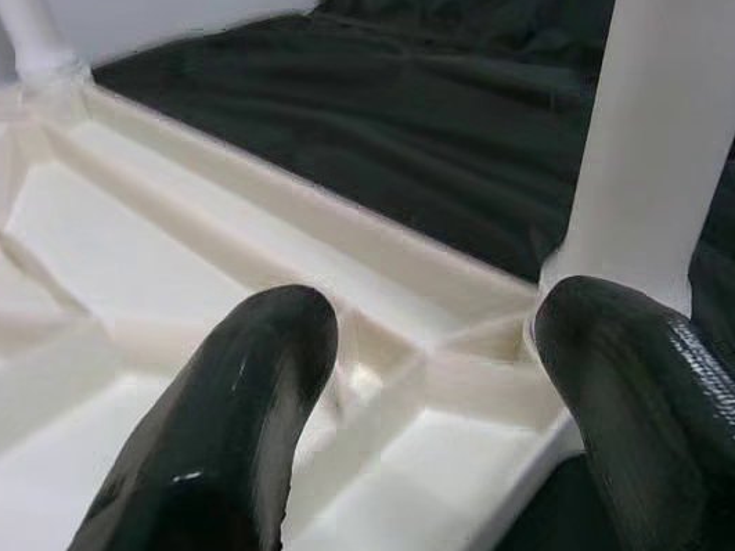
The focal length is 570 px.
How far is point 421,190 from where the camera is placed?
0.330m

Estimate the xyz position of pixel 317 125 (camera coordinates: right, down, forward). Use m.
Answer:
(-0.036, -0.110, 0.418)

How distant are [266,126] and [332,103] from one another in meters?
0.060

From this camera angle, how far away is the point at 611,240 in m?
0.182

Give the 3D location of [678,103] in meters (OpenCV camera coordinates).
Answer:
(0.086, -0.048, 0.154)

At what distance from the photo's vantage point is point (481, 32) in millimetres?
595

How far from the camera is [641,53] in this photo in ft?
0.500

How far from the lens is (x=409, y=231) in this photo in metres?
0.291

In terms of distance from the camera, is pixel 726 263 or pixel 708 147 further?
pixel 726 263

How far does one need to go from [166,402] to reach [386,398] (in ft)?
0.448

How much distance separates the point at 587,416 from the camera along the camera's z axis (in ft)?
0.266

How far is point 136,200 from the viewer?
0.322 meters

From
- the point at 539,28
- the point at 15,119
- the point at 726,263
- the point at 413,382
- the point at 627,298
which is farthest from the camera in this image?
the point at 539,28

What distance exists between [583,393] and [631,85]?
112mm

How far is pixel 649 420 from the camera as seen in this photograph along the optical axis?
0.211 ft

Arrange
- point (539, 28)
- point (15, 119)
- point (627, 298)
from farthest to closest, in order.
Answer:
point (539, 28) → point (15, 119) → point (627, 298)

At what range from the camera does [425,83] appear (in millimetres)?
468

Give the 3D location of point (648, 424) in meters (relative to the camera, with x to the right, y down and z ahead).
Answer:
(0.032, 0.017, 0.064)

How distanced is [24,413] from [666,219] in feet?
0.716

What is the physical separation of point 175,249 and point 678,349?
0.252 metres

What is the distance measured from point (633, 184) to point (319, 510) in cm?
13.8

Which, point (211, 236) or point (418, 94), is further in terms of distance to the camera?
point (418, 94)
